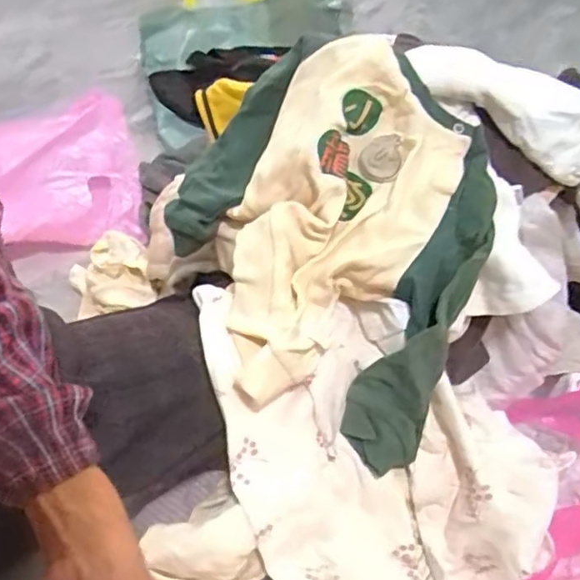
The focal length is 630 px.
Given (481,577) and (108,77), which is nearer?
(481,577)

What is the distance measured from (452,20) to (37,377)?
101.3cm

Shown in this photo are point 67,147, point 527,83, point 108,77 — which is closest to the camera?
point 527,83

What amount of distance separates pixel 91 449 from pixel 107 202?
502mm

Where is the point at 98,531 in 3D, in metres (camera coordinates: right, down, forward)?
(-0.109, 0.138, 0.353)

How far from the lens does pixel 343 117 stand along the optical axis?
0.495m

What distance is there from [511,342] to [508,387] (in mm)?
54

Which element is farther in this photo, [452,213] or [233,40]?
[233,40]

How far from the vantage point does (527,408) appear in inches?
24.91

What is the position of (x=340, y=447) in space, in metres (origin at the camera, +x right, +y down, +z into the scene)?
(0.040, 0.126, 0.492)

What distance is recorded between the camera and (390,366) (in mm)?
476

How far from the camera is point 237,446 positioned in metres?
0.463

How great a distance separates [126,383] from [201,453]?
7.7 centimetres

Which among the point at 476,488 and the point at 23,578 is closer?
the point at 23,578

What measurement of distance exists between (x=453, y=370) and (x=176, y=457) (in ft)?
0.844

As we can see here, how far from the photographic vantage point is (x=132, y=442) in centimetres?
45.5

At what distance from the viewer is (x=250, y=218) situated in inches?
20.32

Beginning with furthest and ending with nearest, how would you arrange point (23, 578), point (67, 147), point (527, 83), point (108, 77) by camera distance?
point (108, 77) > point (67, 147) > point (527, 83) > point (23, 578)

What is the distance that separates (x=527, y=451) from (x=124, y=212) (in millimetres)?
552

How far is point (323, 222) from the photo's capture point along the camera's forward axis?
0.483 m

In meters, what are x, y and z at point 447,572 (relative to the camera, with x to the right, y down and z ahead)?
(0.127, 0.228, 0.492)

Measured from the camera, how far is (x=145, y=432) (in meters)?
0.451

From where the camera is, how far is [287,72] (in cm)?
53.9
